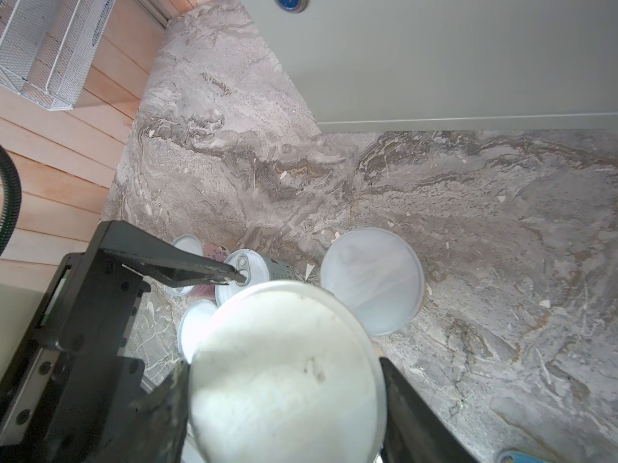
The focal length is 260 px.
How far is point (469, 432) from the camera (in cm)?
21.0
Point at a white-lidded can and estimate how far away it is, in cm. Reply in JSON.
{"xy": [197, 317], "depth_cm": 30.6}
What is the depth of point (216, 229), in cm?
40.9
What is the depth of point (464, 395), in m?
0.217
